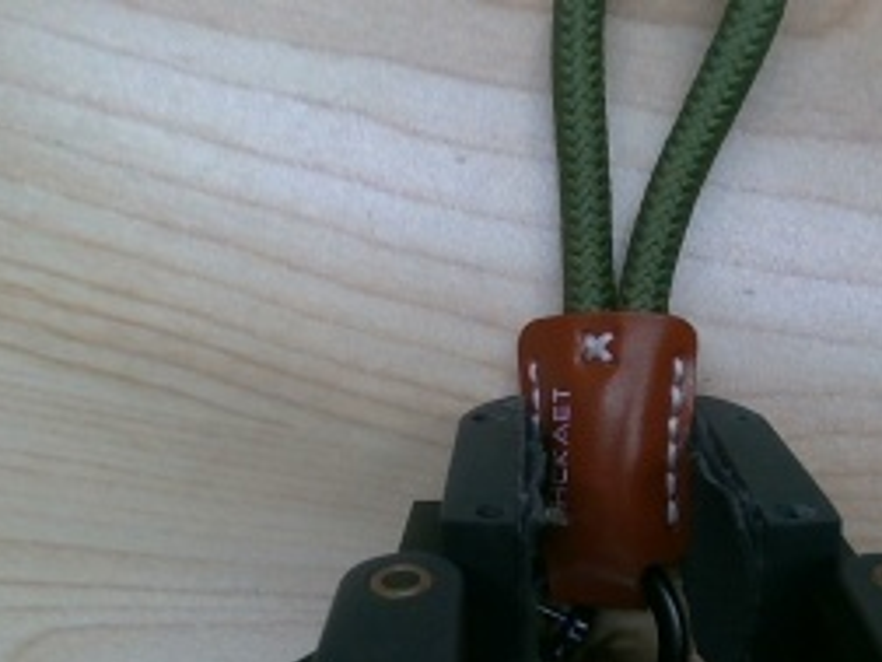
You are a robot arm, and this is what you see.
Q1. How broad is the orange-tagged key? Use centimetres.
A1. Around 1.6 centimetres.

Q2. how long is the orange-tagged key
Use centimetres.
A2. Around 3.4 centimetres.

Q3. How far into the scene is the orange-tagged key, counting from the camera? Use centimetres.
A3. Around 8.6 centimetres.

